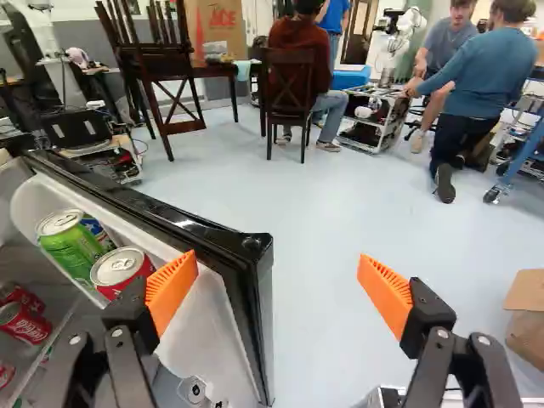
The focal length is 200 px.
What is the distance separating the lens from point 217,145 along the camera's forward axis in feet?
7.613

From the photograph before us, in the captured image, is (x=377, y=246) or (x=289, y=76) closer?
(x=377, y=246)

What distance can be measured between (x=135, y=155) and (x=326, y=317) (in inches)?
68.26

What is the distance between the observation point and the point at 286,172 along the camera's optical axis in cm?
188.3

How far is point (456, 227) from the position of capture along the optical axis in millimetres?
1346

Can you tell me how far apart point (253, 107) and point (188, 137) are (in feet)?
5.469

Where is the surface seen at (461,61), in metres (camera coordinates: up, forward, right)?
(1.069, 1.382, 1.279)

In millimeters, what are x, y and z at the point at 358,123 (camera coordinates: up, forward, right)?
(1028, 2337, 896)

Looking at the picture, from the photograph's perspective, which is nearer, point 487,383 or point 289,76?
point 487,383

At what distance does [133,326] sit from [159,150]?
2.549 m

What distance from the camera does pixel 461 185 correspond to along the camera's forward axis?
5.742 ft

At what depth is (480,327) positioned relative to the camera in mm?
870

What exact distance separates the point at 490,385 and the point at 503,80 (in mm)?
2164

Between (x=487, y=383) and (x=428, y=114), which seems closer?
(x=487, y=383)

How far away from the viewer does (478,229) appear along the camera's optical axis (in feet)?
4.381

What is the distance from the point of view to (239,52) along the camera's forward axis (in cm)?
214.8

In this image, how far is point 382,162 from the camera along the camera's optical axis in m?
2.059

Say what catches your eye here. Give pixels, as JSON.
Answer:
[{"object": "red-and-silver can", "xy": [121, 268]}, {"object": "door", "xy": [264, 320]}, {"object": "green can", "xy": [69, 247]}, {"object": "cardboard box", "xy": [527, 316]}]
